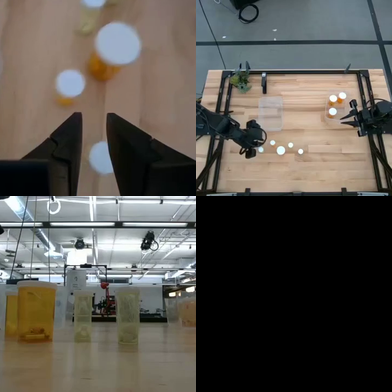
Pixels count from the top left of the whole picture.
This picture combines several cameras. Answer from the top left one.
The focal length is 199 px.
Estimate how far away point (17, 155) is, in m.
0.223
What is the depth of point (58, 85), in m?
0.188
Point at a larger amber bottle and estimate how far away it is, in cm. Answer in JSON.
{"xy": [116, 45], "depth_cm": 20.0}
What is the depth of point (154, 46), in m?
0.286
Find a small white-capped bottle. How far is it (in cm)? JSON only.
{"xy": [100, 156], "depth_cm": 22.8}
